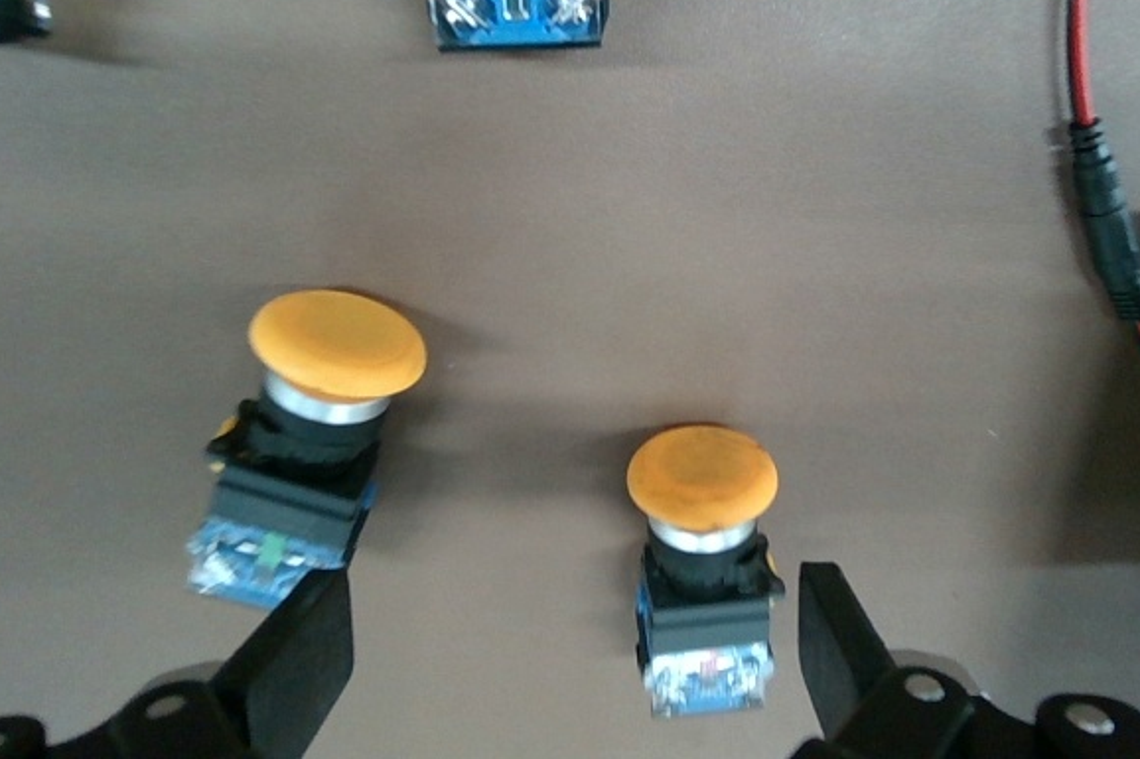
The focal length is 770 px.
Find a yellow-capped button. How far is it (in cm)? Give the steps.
Location: (703, 478)
Edge pixels: (628, 479), (778, 479)
Size in the image = 778 - 628 = 150 px
Actual size ≈ 3.8 cm
Distance from the camera = focal length × actual size / size in the image = 770 × 3.8 / 150 = 19.5 cm
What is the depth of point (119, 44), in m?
0.168
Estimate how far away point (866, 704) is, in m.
0.102
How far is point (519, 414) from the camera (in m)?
0.210
